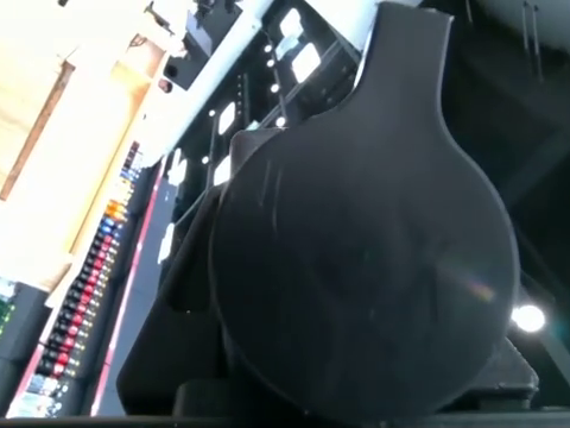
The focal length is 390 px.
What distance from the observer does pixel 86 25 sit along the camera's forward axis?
54.5cm

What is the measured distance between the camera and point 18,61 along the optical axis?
0.534 m

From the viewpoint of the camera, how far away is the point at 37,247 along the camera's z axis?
74.9cm

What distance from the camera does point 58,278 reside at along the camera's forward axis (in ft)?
2.598

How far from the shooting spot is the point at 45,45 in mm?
528
